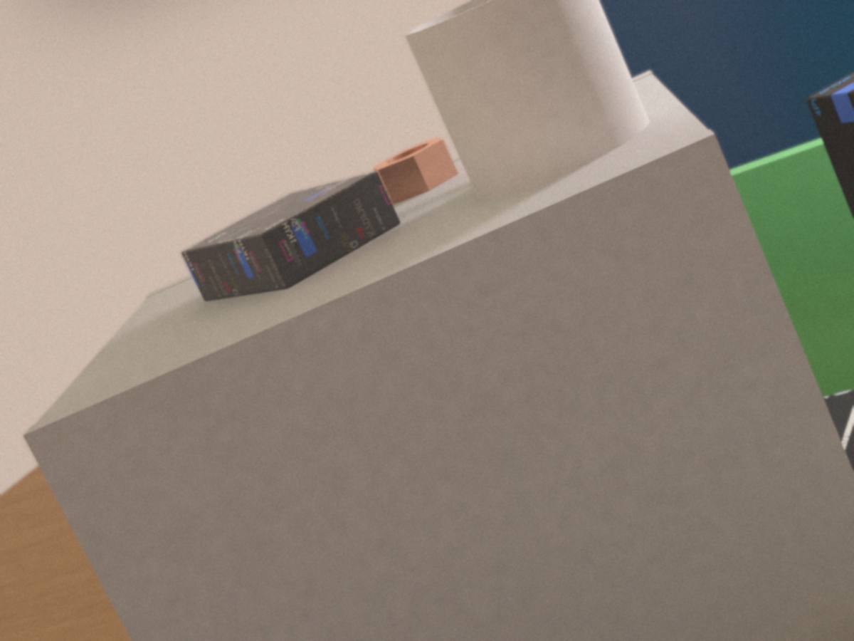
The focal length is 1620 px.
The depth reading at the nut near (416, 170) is 85 centimeters.
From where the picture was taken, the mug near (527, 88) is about 71 centimeters away.
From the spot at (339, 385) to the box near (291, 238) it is 10 centimeters.
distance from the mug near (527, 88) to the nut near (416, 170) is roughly 15 centimeters
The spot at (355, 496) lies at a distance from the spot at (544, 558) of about 9 centimeters.
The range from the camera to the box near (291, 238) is 76 centimeters.
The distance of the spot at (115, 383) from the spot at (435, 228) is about 16 centimeters.
